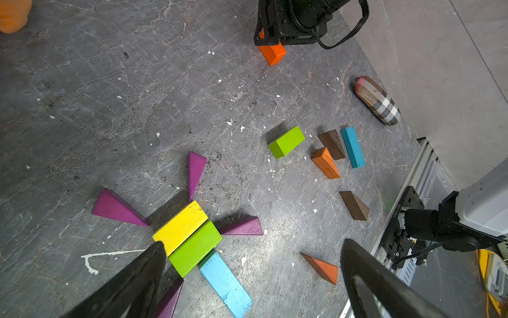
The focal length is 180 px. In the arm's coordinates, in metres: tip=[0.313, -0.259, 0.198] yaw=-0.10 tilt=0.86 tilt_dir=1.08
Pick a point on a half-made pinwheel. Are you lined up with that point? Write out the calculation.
Half-made pinwheel: pixel (189, 237)
Where the gripper would land if lowered straight down: (206, 230)
Offset right in the image ≈ -0.020 m
Offset up in the image ≈ -0.008 m
Image right, in the arm's axes = (cos(yaw), sin(yaw)) = (cos(-0.10), sin(-0.10)) = (0.995, -0.100)
Image up, in the arm's axes = (-sin(yaw), cos(yaw)) = (0.100, 0.995)
Move = offset right × image right + offset up × image up = -0.020 × (0.995, -0.100) + (-0.008) × (0.100, 0.995) = (-0.021, -0.006) m
Target = tip + move = (0.313, -0.259) + (-0.021, -0.006) = (0.292, -0.265) m
Length of the move = √((-0.021)² + (-0.006)²) = 0.022 m
Lined up (within 0.02 m)? 0.022 ≥ 0.02, so no
